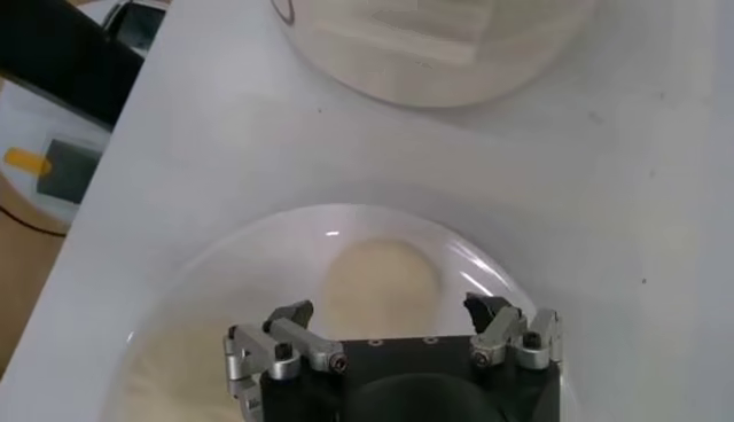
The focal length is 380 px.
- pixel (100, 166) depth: 291 millimeters.
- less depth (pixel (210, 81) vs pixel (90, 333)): Pixel (90, 333).
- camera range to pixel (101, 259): 278 millimeters.
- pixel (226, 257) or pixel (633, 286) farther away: Pixel (633, 286).
